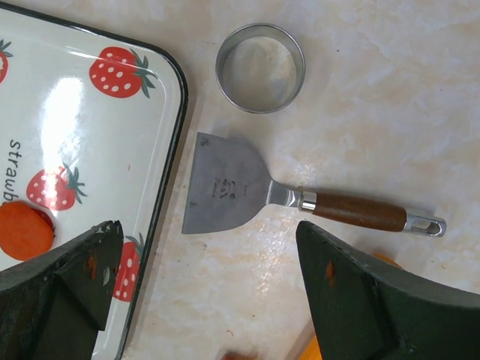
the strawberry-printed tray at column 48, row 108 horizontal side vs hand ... left
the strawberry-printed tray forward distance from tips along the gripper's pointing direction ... 179 mm
